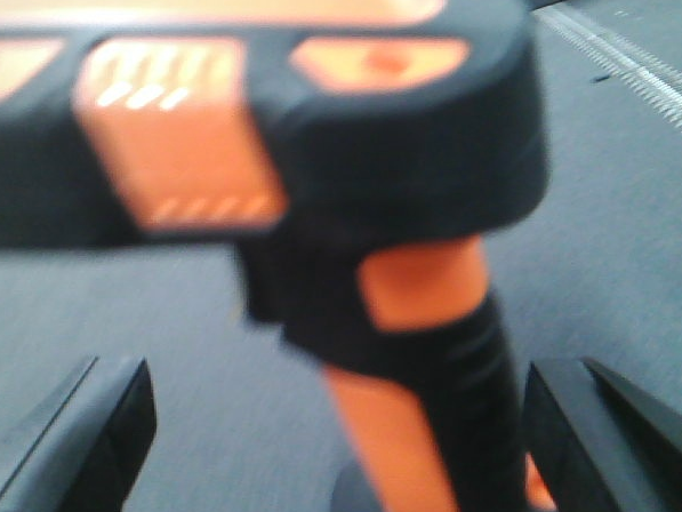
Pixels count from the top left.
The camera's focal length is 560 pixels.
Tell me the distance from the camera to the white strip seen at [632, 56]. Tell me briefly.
Roughly 43.9 centimeters from the viewpoint.

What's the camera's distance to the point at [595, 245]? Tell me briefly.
About 28.0 centimeters.

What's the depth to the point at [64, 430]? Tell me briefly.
The camera is 8.7 centimeters from the point at [64, 430].

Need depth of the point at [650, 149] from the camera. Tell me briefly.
33.1 centimeters from the camera.

